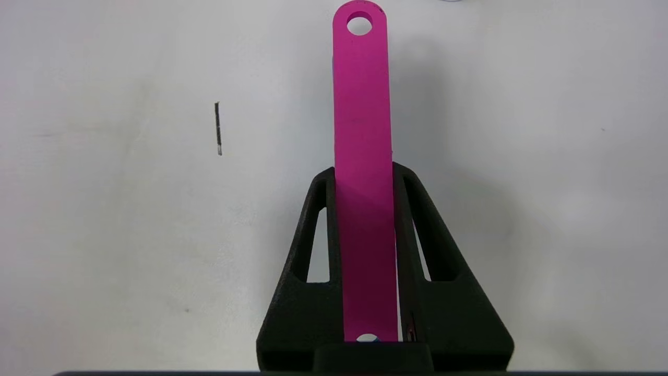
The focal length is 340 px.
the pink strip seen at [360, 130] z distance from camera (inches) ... 4.8
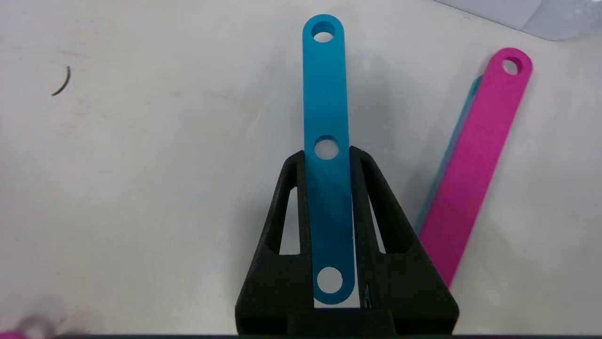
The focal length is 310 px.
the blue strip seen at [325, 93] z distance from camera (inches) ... 5.1
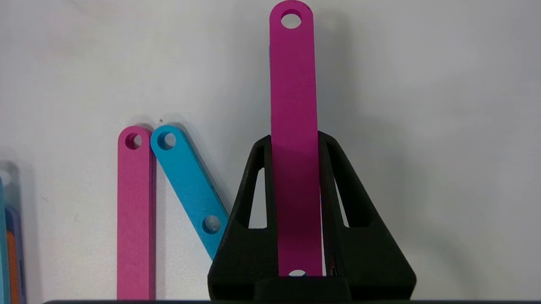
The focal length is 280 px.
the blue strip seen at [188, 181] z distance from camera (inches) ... 5.7
